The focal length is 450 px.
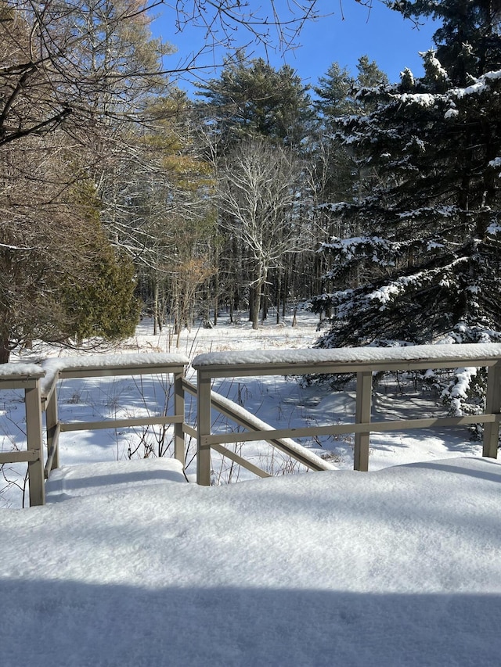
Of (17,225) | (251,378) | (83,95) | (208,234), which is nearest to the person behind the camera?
(83,95)

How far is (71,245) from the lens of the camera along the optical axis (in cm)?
802

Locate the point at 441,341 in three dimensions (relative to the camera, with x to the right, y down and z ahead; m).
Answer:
(2.88, 0.12, 6.86)

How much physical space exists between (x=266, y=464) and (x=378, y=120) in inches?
232

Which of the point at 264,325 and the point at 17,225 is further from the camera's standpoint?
the point at 264,325

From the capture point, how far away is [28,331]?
10.2 meters

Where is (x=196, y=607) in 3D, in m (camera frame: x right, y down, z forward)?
(-0.19, 0.96, 1.59)

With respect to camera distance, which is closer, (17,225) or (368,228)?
(17,225)

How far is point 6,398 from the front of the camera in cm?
848

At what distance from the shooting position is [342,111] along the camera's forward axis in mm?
25297

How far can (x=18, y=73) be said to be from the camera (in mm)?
2875

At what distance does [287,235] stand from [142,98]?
76.7 ft

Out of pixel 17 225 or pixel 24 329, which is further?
pixel 24 329

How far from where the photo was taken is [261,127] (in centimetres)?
2833

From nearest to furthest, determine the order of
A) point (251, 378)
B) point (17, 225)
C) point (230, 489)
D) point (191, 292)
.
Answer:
point (230, 489) → point (17, 225) → point (251, 378) → point (191, 292)

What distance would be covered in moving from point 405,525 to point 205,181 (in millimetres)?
19816

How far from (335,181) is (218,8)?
991 inches

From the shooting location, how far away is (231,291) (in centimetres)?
3034

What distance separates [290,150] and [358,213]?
67.5ft

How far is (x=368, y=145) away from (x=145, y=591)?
7.53 meters

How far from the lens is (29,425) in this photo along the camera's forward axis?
2.37m

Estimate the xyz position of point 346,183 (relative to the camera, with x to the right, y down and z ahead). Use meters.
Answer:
(5.36, -8.40, 25.38)

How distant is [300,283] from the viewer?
1433 inches
